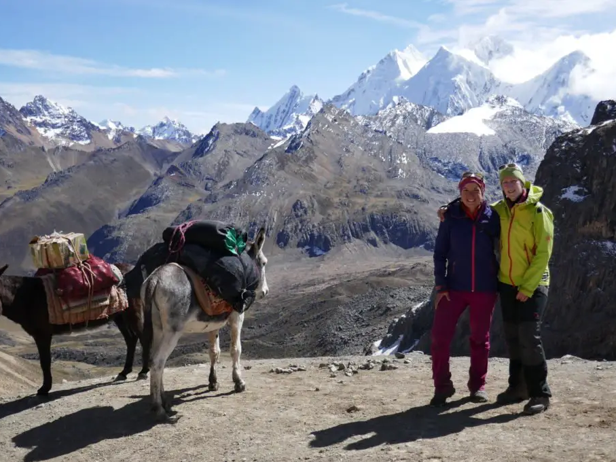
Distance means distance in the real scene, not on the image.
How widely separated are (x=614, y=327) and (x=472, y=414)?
3649 centimetres

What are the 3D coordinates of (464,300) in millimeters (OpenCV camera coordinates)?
(2024, 899, 8667)

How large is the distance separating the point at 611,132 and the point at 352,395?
48.1 metres

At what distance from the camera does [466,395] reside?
9.41 metres

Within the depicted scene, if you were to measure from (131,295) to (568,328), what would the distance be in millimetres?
42083

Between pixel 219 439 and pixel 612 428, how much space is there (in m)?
4.56

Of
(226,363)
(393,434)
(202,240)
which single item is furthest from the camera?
(226,363)

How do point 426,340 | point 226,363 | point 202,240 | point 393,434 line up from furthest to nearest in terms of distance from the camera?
point 426,340, point 226,363, point 202,240, point 393,434

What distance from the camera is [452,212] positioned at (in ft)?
28.2

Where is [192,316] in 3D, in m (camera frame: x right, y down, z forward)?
(-1.59, 1.18, 9.20)

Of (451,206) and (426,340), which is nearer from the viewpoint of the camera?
(451,206)

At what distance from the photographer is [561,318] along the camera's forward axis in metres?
47.5

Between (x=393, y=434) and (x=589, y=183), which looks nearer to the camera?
(x=393, y=434)

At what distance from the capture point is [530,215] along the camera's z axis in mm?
8212

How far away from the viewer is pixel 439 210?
889cm

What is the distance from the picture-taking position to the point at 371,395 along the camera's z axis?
982 centimetres

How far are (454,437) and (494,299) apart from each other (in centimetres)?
198

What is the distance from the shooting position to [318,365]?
42.8ft

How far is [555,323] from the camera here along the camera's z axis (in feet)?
157

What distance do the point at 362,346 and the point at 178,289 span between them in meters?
69.9

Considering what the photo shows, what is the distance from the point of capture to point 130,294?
32.5 feet

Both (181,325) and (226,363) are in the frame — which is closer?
(181,325)

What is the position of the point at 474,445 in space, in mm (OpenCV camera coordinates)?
(1775, 2288, 7168)
